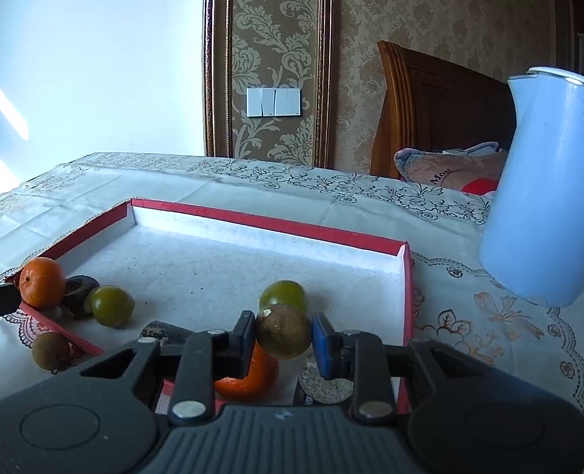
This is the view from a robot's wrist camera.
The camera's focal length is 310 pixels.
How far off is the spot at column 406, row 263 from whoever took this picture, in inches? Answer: 10.0
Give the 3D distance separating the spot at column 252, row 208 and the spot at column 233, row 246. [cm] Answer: 10.3
